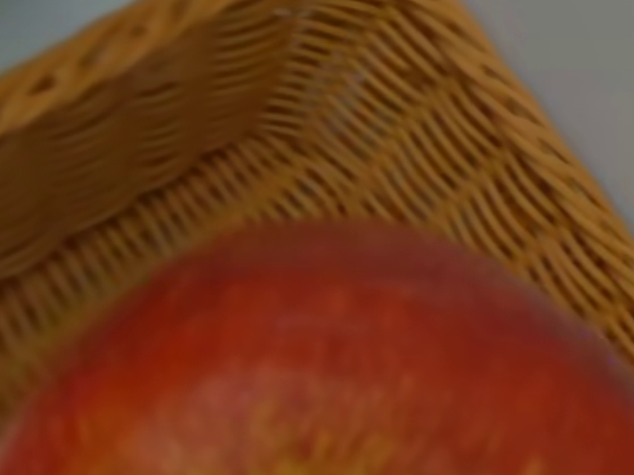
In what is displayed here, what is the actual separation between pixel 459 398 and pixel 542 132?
0.20 metres

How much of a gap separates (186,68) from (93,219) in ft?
0.16

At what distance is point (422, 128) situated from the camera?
0.915ft

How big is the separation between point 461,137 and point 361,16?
0.04 metres

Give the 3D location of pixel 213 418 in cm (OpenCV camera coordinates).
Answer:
(-0.7, 1.3, 7.1)

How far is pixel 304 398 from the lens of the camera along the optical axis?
7.2cm

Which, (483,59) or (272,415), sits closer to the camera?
(272,415)

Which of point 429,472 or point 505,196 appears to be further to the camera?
point 505,196

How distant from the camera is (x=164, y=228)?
0.28 m

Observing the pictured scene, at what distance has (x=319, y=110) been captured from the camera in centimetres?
29.0

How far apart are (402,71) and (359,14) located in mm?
19

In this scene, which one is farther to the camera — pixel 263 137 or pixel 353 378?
pixel 263 137

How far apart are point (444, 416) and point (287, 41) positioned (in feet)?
0.68

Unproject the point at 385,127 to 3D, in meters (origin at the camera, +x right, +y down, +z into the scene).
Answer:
(0.019, -0.031, 0.285)

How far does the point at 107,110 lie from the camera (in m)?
0.23

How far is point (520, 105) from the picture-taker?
26.5 centimetres

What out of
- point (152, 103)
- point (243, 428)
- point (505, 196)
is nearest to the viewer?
point (243, 428)

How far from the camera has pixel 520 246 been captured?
277 mm

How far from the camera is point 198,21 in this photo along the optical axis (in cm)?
23.7

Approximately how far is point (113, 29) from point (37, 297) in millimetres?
73

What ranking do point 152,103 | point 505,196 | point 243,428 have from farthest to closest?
point 505,196, point 152,103, point 243,428

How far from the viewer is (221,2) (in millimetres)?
239

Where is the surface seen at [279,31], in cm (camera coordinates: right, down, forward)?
(-1.0, -5.3, 26.3)
